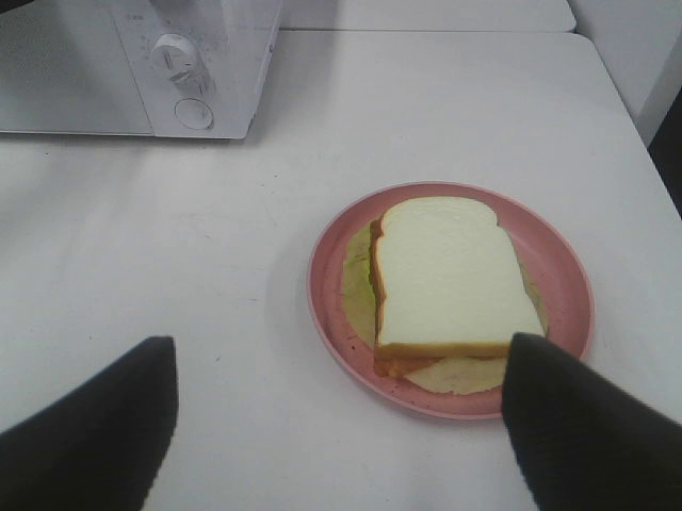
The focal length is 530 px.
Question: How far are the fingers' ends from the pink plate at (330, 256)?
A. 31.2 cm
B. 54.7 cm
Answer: A

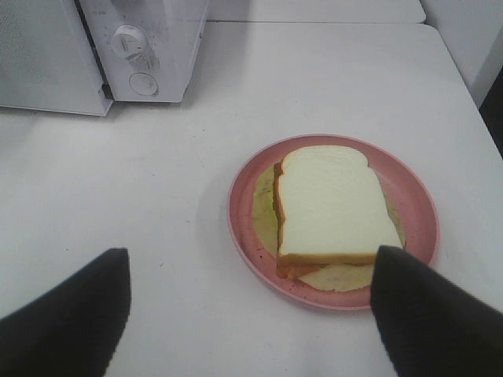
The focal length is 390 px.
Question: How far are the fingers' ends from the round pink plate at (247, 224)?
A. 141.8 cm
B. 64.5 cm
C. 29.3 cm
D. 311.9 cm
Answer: C

